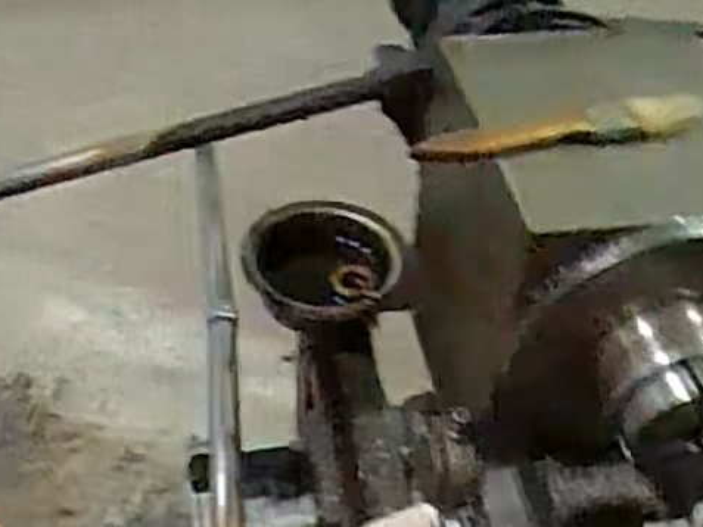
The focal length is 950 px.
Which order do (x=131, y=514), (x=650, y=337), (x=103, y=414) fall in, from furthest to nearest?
(x=103, y=414), (x=131, y=514), (x=650, y=337)

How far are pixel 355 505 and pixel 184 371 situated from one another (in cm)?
98.8

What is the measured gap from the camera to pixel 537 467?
0.550 metres

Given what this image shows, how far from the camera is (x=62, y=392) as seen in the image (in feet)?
5.442

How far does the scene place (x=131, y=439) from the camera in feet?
5.202

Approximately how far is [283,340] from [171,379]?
3.063ft

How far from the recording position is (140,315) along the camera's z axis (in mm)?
1753

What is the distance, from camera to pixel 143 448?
1555 millimetres

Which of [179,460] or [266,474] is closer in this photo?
[266,474]

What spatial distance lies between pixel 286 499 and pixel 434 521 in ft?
0.501

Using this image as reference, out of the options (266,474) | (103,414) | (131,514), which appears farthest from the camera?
(103,414)

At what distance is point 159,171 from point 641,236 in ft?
4.116

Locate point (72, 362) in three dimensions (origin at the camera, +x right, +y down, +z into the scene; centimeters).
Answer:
(-51.3, 18.3, 173.9)

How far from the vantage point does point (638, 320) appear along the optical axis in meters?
0.449

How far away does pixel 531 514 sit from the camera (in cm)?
53.5

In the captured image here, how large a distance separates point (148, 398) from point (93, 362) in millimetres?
149

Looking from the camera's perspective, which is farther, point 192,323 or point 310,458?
point 192,323

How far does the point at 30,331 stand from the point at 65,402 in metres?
0.200

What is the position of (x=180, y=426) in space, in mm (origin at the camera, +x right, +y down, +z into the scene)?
(-287, 273, 1587)

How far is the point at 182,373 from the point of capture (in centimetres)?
164.3

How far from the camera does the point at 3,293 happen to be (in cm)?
178.3

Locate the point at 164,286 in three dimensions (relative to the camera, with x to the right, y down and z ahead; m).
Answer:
(-0.345, 0.042, 1.744)

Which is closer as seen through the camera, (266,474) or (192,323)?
(266,474)
